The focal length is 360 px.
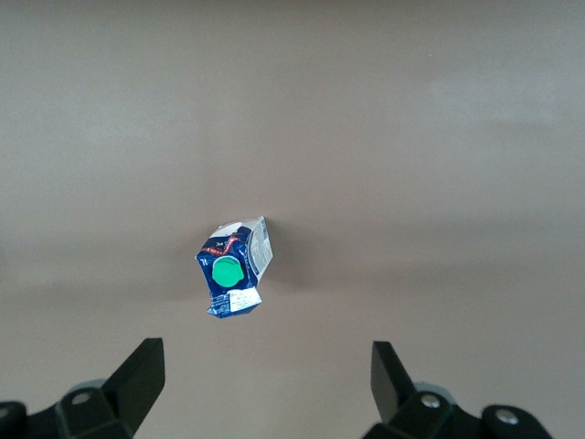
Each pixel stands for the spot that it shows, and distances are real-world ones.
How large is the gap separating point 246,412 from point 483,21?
2.457 ft

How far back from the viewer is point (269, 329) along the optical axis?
607mm

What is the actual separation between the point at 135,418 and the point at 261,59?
0.511m

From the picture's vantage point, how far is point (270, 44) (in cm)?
52.5

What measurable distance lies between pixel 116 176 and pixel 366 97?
410 millimetres

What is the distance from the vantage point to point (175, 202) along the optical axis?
1.859 ft

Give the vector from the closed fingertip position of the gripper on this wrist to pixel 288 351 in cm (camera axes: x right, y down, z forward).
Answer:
(0.0, 16.7, 45.0)

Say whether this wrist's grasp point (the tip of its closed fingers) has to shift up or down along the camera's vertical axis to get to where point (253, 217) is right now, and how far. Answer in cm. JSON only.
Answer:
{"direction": "up", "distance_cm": 6.6}

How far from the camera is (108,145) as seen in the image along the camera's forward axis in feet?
1.804

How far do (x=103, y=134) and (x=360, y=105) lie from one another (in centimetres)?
40.1

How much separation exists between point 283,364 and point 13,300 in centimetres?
47.3

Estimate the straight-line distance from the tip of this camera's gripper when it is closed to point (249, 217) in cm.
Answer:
41.8

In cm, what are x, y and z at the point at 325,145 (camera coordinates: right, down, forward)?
(4.8, -11.7, 55.2)

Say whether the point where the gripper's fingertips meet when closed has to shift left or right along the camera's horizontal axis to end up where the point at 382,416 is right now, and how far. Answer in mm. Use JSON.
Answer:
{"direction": "right", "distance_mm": 45}

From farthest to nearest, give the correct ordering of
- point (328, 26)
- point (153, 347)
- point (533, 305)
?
point (533, 305) > point (328, 26) > point (153, 347)

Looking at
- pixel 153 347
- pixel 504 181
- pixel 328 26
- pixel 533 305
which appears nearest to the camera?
pixel 153 347

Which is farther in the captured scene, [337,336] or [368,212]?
[337,336]

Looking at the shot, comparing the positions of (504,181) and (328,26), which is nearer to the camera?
(328,26)

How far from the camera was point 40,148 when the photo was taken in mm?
550

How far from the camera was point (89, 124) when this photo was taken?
0.544 m

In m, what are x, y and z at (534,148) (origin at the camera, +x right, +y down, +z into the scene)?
(0.379, -0.114, 0.554)

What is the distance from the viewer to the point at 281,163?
1.826ft

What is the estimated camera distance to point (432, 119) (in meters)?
0.546

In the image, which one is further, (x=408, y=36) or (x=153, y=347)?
(x=408, y=36)

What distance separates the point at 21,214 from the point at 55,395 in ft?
1.077

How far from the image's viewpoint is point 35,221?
1.872 ft

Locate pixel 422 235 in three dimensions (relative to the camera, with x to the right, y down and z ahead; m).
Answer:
(0.209, 0.024, 0.578)
